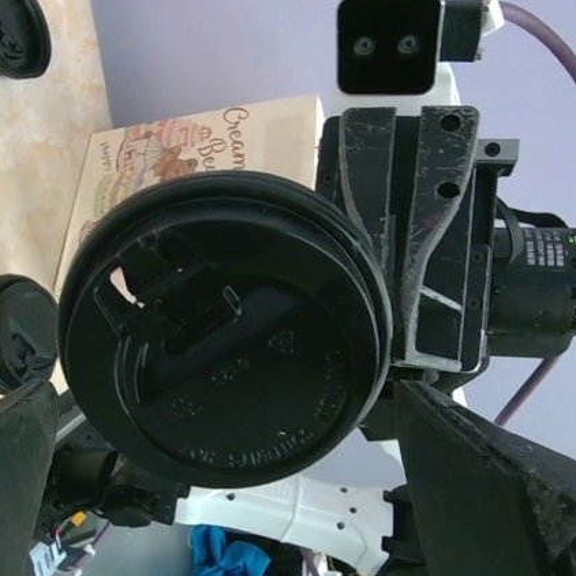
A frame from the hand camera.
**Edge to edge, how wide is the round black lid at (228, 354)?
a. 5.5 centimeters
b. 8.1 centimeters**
b

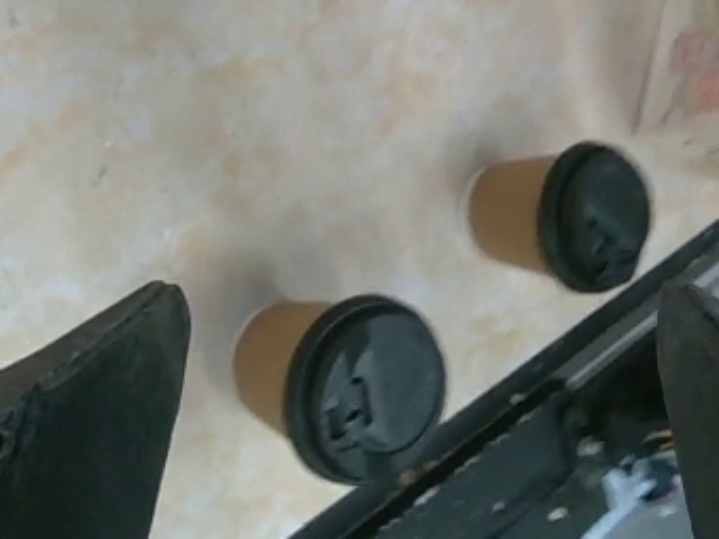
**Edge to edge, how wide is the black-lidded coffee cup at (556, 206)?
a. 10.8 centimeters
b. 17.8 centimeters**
a

